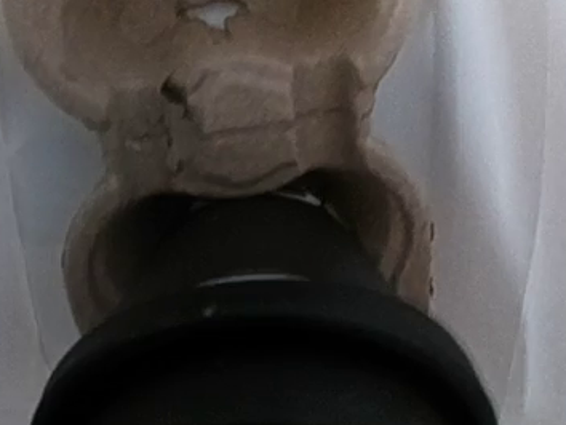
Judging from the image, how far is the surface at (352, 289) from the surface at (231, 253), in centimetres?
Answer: Looks like 3 centimetres.
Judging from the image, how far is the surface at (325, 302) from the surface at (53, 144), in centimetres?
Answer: Looks like 13 centimetres.
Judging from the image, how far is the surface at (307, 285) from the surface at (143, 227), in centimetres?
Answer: Looks like 7 centimetres.
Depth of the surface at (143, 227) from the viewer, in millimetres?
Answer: Roughly 145 millimetres from the viewpoint.
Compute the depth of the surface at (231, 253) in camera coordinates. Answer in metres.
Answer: Its depth is about 0.11 metres.
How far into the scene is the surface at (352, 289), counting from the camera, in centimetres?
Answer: 9 centimetres or so.
